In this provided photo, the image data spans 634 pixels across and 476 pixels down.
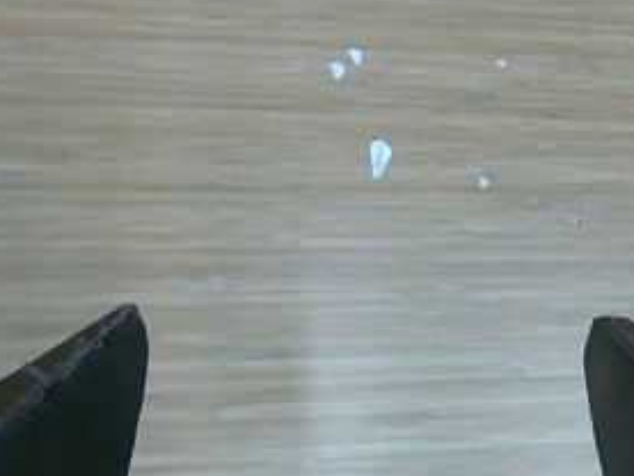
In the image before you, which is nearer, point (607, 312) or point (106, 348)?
point (106, 348)

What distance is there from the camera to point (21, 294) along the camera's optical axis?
0.355m

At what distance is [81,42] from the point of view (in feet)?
1.209

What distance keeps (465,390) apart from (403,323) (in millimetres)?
38

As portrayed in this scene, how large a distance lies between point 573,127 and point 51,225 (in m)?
0.224

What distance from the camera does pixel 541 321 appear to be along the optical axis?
381 mm

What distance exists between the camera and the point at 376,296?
14.69 inches

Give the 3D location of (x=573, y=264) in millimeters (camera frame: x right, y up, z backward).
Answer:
(112, -11, -386)

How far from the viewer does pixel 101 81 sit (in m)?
0.368

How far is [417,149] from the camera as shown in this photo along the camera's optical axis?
1.256ft

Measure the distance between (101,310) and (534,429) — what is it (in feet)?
0.604

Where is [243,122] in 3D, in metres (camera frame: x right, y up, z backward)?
(-0.030, 0.048, -0.374)

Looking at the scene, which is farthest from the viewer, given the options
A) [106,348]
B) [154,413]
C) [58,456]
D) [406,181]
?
[406,181]

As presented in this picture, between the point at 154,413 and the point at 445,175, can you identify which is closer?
the point at 154,413

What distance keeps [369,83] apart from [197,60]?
0.072 metres

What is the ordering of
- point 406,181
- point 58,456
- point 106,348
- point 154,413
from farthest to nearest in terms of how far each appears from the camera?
point 406,181 → point 154,413 → point 106,348 → point 58,456

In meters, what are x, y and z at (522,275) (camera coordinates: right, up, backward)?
(0.089, -0.016, -0.382)

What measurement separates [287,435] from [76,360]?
0.249 metres

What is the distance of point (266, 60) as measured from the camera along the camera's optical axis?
0.378m

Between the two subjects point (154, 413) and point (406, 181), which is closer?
point (154, 413)

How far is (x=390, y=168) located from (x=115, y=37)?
0.407 feet

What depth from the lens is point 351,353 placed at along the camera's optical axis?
0.369 metres

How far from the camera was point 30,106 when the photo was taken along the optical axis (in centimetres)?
36.3
